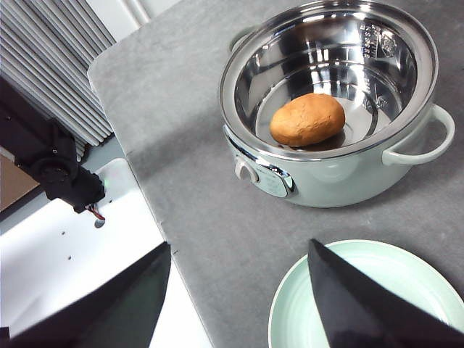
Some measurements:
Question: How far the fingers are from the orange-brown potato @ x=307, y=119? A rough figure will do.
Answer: Around 29 centimeters.

